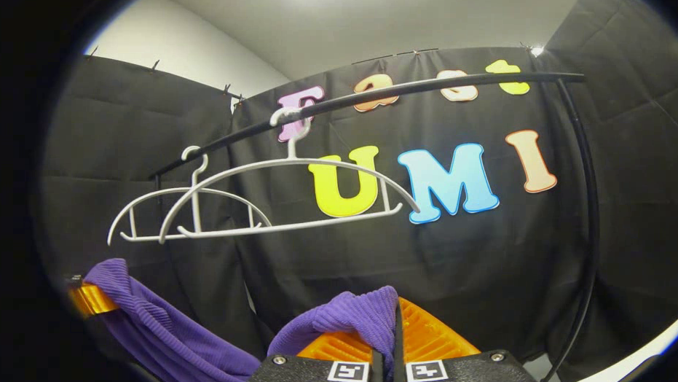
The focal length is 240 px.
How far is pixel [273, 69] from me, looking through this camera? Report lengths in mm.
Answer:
That's 2588 mm.
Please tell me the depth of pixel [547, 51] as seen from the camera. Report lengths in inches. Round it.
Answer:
Looks like 22 in.
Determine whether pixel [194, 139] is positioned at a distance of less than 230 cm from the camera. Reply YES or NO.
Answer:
YES
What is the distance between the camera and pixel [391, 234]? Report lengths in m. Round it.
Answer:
Depth: 0.79 m.
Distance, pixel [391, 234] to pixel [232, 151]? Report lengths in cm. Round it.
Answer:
My estimate is 100 cm.
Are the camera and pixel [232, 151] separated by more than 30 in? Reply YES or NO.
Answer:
YES
